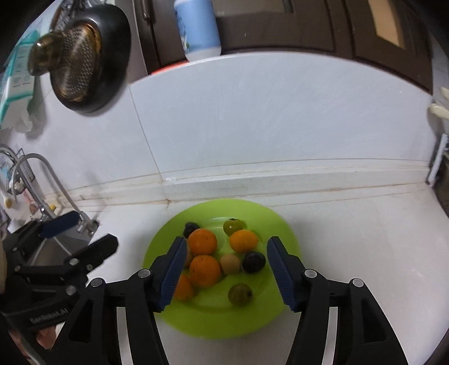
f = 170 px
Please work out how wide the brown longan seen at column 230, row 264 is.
Around 1.0 inches
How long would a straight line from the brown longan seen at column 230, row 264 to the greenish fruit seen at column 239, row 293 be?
Around 1.7 inches
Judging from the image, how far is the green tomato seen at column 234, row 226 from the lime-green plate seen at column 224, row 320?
Around 5.1 inches
